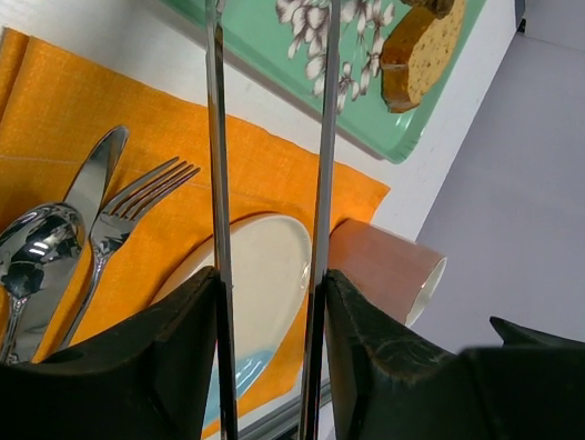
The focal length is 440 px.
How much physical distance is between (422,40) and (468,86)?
0.325 meters

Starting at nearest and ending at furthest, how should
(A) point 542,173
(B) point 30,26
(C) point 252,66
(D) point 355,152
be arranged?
(B) point 30,26 → (C) point 252,66 → (D) point 355,152 → (A) point 542,173

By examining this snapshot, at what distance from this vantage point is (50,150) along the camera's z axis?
0.177 metres

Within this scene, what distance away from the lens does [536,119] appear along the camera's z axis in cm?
79.3

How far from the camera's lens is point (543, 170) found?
0.782 meters

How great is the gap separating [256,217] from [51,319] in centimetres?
14.7

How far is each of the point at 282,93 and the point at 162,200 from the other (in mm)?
114

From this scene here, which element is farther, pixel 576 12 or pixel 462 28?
pixel 576 12

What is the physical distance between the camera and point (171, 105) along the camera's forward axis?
216 millimetres

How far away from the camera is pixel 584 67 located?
765mm

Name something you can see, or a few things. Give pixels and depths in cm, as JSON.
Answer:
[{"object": "spoon", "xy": [34, 249], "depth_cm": 17.7}, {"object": "fork", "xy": [129, 207], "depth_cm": 22.3}, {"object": "knife", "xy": [96, 173], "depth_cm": 20.1}]

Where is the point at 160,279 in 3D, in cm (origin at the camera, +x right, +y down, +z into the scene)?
(-8.2, 3.7, 26.9)

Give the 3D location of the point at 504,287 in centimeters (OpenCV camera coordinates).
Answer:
(38.9, 12.3, 79.8)

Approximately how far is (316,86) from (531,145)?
2.074 feet

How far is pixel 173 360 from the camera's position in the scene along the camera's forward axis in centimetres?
9.8

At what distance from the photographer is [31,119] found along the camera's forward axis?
0.161 meters

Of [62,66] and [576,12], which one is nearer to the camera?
[62,66]

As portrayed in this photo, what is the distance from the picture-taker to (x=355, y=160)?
1.454ft
